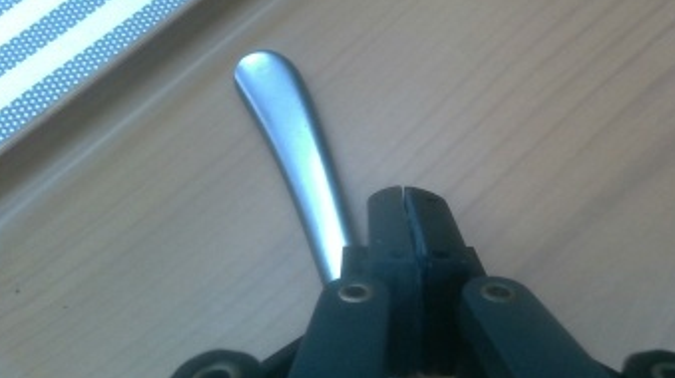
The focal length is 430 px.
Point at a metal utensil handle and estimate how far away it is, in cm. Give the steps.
Position in the image: (271, 86)
Endpoints: (283, 170), (327, 151)
Size in pixels = sqrt((327 - 283)**2 + (170 - 151)**2) = 48 px
Actual size ~ 1.3 cm
Distance = focal length * actual size / size in pixels = 430 * 1.3 / 48 = 11.6 cm
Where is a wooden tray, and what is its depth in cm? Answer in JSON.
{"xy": [546, 88], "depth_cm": 12.6}
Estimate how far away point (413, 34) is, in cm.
13.3
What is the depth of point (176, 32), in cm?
12.8
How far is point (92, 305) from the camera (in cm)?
11.0
